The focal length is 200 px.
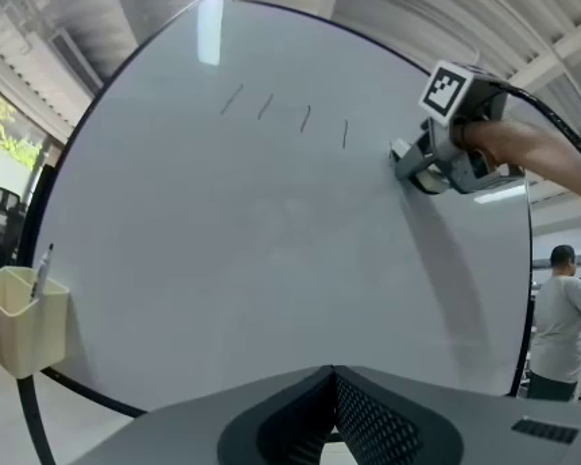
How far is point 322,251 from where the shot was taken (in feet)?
0.94

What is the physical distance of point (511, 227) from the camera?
15.20 inches

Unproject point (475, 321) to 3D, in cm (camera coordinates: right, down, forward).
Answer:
(39.5, 18.5, 29.8)

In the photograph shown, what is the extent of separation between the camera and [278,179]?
0.30m

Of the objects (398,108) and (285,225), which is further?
(398,108)

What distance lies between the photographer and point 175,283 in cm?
25.3

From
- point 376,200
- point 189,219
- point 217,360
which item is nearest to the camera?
point 217,360

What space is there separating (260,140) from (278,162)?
0.05 meters

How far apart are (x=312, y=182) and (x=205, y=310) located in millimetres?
233

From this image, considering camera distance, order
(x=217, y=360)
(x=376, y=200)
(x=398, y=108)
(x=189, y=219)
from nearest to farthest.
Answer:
(x=217, y=360) → (x=189, y=219) → (x=376, y=200) → (x=398, y=108)

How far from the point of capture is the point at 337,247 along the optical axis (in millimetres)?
292

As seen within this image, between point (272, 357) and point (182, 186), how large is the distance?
264 mm

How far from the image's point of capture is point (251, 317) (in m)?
0.26

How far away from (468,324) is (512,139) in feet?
1.22

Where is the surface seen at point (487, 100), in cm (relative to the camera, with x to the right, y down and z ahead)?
(22.8, -18.1, 16.3)

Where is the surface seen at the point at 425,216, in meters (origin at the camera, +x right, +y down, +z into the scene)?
(0.249, -0.038, 0.331)

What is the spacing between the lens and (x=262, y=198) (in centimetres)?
29.4

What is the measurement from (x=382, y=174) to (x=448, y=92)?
6.86 inches

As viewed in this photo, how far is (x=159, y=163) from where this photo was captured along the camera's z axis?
0.940 ft

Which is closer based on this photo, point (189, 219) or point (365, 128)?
point (189, 219)

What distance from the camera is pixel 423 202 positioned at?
33.7 cm

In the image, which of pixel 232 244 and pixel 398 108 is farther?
pixel 398 108

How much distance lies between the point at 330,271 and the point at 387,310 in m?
0.12
